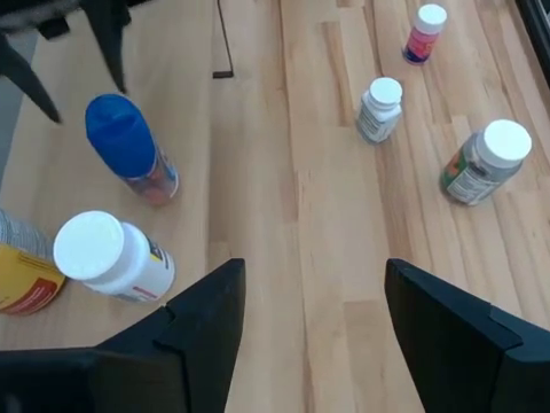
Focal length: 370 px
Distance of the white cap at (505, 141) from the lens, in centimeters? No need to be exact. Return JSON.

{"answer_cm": 39}

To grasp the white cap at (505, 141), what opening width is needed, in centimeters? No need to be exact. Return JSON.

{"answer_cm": 5}

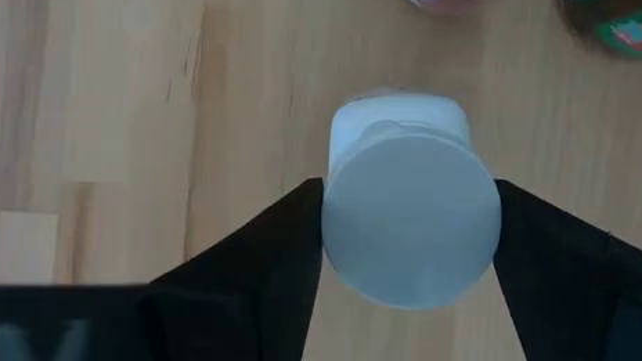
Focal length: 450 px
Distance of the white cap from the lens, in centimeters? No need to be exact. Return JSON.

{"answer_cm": 9}

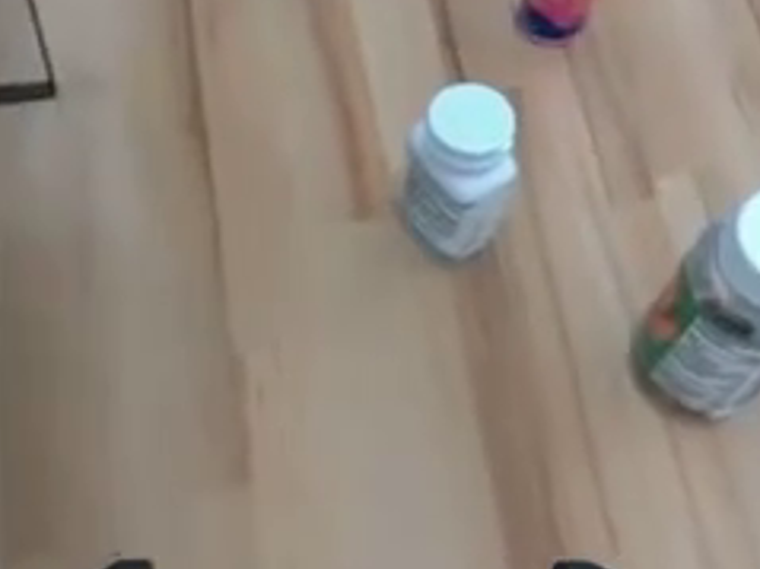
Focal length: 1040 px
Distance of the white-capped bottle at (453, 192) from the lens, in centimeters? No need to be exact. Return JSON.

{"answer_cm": 48}

